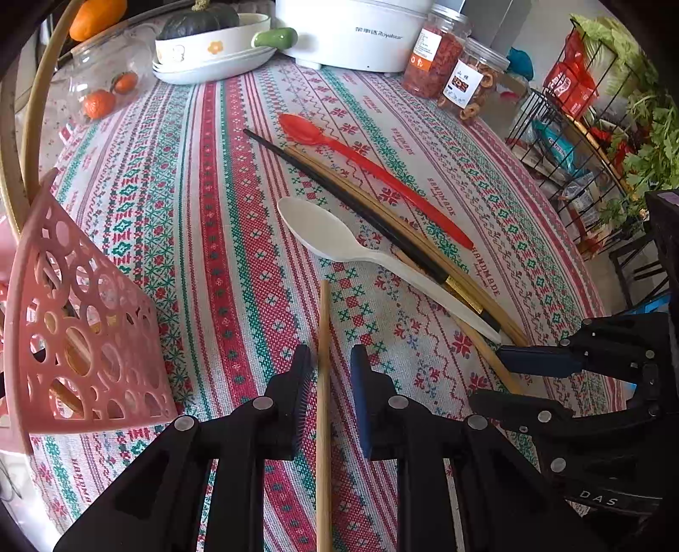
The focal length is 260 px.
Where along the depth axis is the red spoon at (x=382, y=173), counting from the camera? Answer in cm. The depth is 18.1 centimeters.
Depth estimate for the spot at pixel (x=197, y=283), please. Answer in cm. Estimated at 13.4 centimeters.
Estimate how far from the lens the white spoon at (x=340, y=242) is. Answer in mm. The camera is 150 millimeters from the white spoon at (x=340, y=242).
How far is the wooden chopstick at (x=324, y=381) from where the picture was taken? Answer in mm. Around 125 millimeters.
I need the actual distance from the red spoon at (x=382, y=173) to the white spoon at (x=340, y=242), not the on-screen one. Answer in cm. 7.5 centimeters or so.
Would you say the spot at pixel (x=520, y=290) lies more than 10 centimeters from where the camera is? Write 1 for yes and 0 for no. 1
